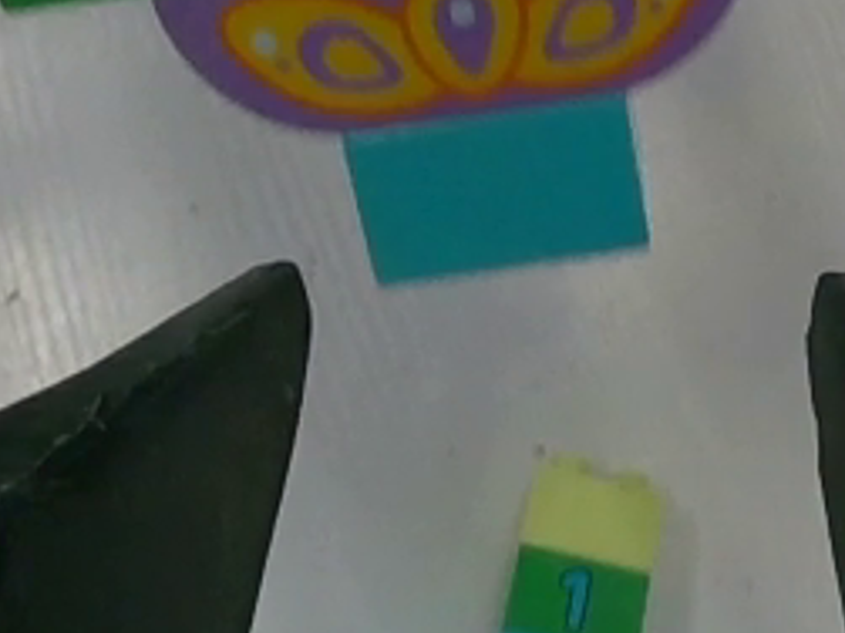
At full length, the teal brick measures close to 3.2 centimeters.
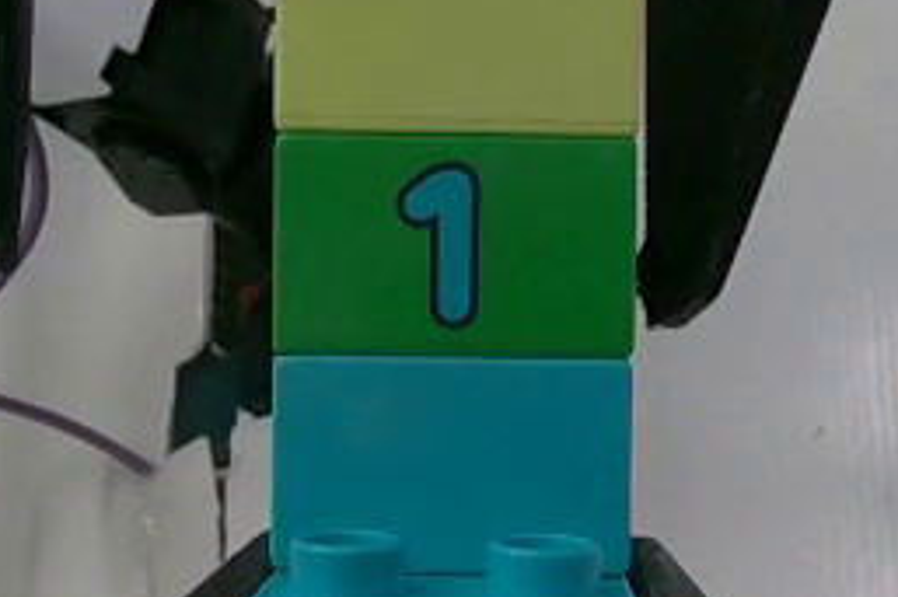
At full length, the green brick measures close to 3.1 centimeters.
